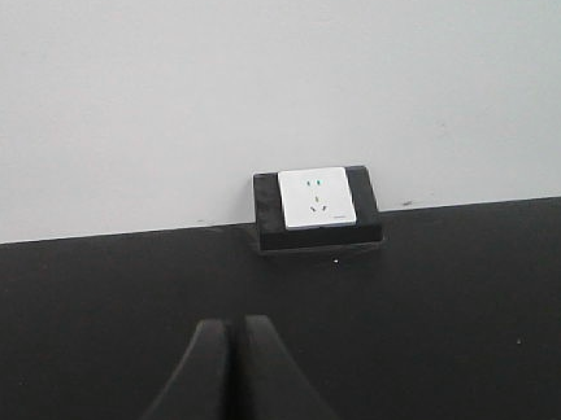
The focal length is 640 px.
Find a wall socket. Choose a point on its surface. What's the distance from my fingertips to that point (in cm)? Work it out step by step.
Where the fingertips would meet: pixel (233, 359), depth ≈ 12.0 cm
Wall socket: pixel (317, 200), depth ≈ 77.8 cm
Forward = object depth − fingertip depth = 77.8 − 12.0 = 65.8 cm
Right of the fingertips ≈ 10.3 cm
Down from the fingertips ≈ -3.0 cm
Straight-line distance = √(forward² + right² + down²) = √(65.8² + 10.3² + (-3.0)²) = 66.7 cm
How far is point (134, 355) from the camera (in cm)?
58.0
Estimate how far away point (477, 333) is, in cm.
57.5
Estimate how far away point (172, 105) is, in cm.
78.0
